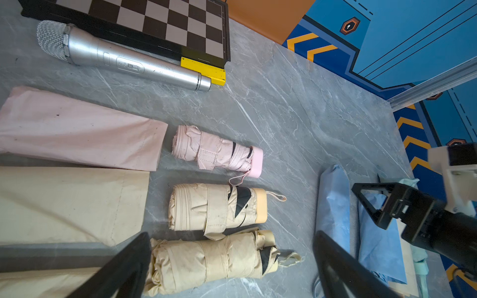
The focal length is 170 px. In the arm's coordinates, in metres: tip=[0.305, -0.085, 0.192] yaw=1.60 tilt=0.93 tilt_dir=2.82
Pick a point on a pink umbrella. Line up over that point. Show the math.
Pink umbrella: at (216, 150)
Going straight down, the gripper lands at: (186, 228)
Offset right in the picture ≈ 0.035 m
Offset up in the picture ≈ 0.104 m
Picture right, in the arm's axes = (cos(yaw), sin(yaw)) = (cos(1.60), sin(1.60)) = (-0.029, 1.000)
Picture up, in the arm's axes = (-sin(yaw), cos(yaw)) = (-1.000, -0.029)
Move = offset right × picture right + offset up × picture up = 0.035 × (-0.029, 1.000) + 0.104 × (-1.000, -0.029) = (-0.105, 0.032) m
Goal = tip + move = (0.305, -0.085) + (-0.105, 0.032) = (0.200, -0.053) m
Distance to move = √((-0.105)² + 0.032²) = 0.110 m
Lined up before the move (within 0.02 m)? 0.110 ≥ 0.02, so no
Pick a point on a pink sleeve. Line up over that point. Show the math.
Pink sleeve: at (77, 131)
Going straight down, the gripper lands at: (186, 228)
Offset right in the picture ≈ -0.146 m
Offset up in the picture ≈ 0.108 m
Picture right, in the arm's axes = (cos(yaw), sin(yaw)) = (cos(1.60), sin(1.60)) = (-0.029, 1.000)
Picture up, in the arm's axes = (-sin(yaw), cos(yaw)) = (-1.000, -0.029)
Move = offset right × picture right + offset up × picture up = -0.146 × (-0.029, 1.000) + 0.108 × (-1.000, -0.029) = (-0.104, -0.149) m
Goal = tip + move = (0.305, -0.085) + (-0.104, -0.149) = (0.201, -0.234) m
Distance to move = √((-0.104)² + (-0.149)²) = 0.182 m
Lined up before the move (within 0.02 m)? 0.182 ≥ 0.02, so no
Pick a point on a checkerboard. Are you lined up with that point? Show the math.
Checkerboard: at (154, 18)
Going straight down, the gripper lands at: (186, 228)
Offset right in the picture ≈ -0.088 m
Offset up in the picture ≈ 0.316 m
Picture right, in the arm's axes = (cos(yaw), sin(yaw)) = (cos(1.60), sin(1.60)) = (-0.029, 1.000)
Picture up, in the arm's axes = (-sin(yaw), cos(yaw)) = (-1.000, -0.029)
Move = offset right × picture right + offset up × picture up = -0.088 × (-0.029, 1.000) + 0.316 × (-1.000, -0.029) = (-0.313, -0.097) m
Goal = tip + move = (0.305, -0.085) + (-0.313, -0.097) = (-0.008, -0.182) m
Distance to move = √((-0.313)² + (-0.097)²) = 0.328 m
Lined up (within 0.02 m)? 0.328 ≥ 0.02, so no
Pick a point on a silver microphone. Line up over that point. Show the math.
Silver microphone: at (123, 59)
Going straight down, the gripper lands at: (186, 228)
Offset right in the picture ≈ -0.115 m
Offset up in the picture ≈ 0.219 m
Picture right, in the arm's axes = (cos(yaw), sin(yaw)) = (cos(1.60), sin(1.60)) = (-0.029, 1.000)
Picture up, in the arm's axes = (-sin(yaw), cos(yaw)) = (-1.000, -0.029)
Move = offset right × picture right + offset up × picture up = -0.115 × (-0.029, 1.000) + 0.219 × (-1.000, -0.029) = (-0.216, -0.121) m
Goal = tip + move = (0.305, -0.085) + (-0.216, -0.121) = (0.089, -0.206) m
Distance to move = √((-0.216)² + (-0.121)²) = 0.248 m
Lined up before the move (within 0.02 m)? 0.248 ≥ 0.02, so no
